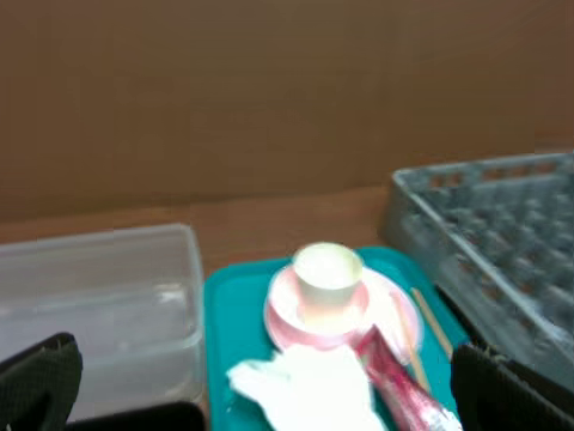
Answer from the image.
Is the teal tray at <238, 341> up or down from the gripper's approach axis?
Down.
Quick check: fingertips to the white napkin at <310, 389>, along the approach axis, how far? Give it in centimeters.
~20.4 centimeters.
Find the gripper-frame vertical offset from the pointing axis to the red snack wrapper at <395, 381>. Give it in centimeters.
Down: 24.3 centimeters.
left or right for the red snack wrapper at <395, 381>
Right.
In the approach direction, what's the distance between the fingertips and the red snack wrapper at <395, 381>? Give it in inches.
~7.9 inches.
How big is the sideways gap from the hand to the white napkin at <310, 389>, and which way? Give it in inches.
Right: 1.7 inches.
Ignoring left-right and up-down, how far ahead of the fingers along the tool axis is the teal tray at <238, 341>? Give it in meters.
~0.283 meters.
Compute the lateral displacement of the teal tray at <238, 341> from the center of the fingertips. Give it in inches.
Left: 1.4 inches.
